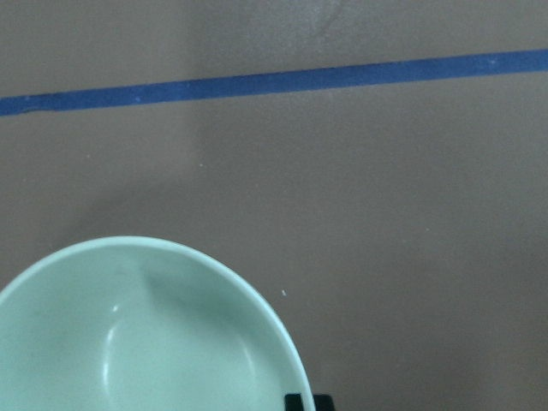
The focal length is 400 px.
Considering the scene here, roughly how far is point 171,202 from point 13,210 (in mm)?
84

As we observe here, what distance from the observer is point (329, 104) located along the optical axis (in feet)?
0.61

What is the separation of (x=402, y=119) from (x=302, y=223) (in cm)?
6.7

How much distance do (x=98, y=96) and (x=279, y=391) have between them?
6.57 inches

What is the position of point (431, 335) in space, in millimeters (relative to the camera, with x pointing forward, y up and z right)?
(179, -59, 71)

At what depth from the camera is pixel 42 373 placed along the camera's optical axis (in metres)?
0.17

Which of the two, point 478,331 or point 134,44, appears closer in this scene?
point 478,331

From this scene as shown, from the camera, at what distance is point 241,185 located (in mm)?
190

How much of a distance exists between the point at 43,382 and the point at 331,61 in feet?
0.64

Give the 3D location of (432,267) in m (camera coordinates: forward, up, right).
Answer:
(0.180, -0.029, 0.072)

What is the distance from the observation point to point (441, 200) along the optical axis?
0.18 meters

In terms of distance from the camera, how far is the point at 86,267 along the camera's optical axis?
171 mm

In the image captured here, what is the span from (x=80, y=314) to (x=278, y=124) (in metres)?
0.13

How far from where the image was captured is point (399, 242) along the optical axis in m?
0.18

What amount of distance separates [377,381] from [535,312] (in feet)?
0.25

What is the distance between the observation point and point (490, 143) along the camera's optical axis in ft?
0.59

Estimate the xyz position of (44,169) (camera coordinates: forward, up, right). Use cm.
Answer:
(20.1, 1.7, -11.7)

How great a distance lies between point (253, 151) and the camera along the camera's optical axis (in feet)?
0.62

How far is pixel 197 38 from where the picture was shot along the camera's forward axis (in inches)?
7.68
